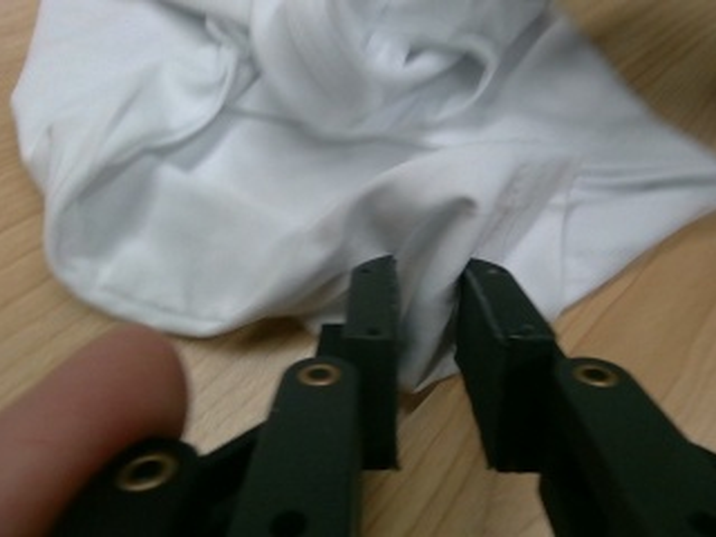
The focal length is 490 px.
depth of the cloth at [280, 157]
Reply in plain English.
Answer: Along the camera's viewing axis, the cloth at [280, 157] is 12.3cm out.
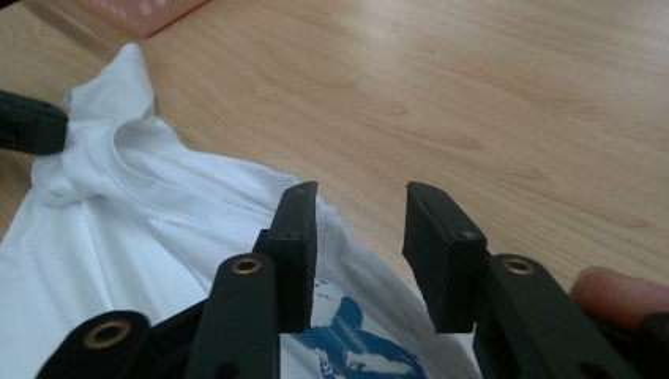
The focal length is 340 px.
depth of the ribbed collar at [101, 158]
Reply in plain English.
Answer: Along the camera's viewing axis, the ribbed collar at [101, 158] is 17.9cm out.
